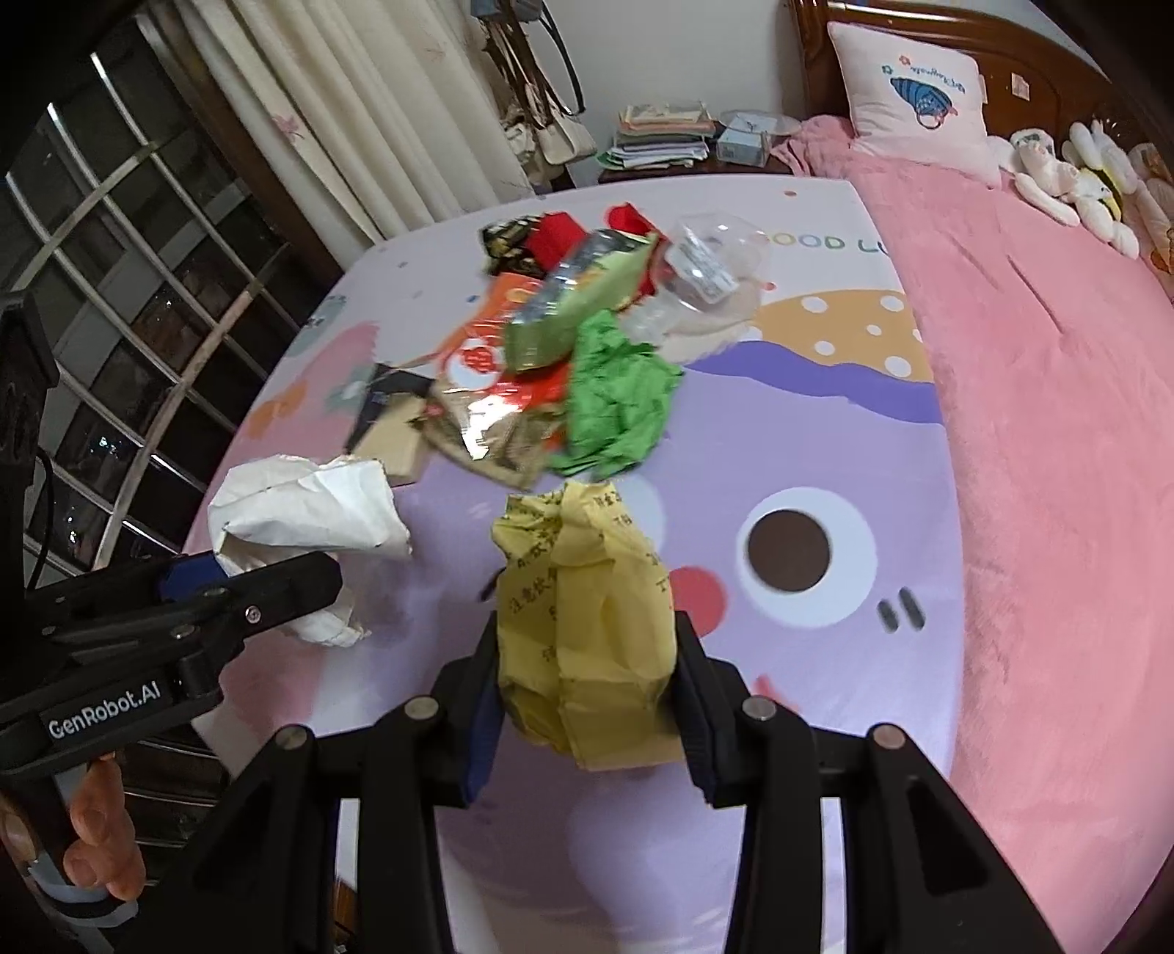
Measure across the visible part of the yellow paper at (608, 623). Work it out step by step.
Actual size: about 4.0 cm
Opposite edges: (498, 630), (672, 620)
Size in pixels = sqrt((672 - 498)^2 + (630 - 620)^2) = 174 px
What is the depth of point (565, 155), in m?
0.775
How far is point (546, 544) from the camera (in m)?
0.105
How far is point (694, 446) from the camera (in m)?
0.226
